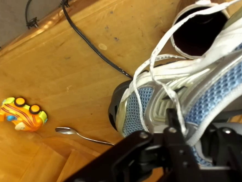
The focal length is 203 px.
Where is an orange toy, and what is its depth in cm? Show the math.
Position in the image: (24, 113)
Edge pixels: (15, 129), (28, 104)
Apparent span = sqrt((28 - 15)**2 + (129 - 104)**2) = 28 px
Physical span ~ 7.8 cm
Depth = focal length * physical span / apparent span = 203 * 7.8 / 28 = 56.5 cm
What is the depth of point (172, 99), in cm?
16.9
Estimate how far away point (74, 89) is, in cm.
51.2
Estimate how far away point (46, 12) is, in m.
1.226
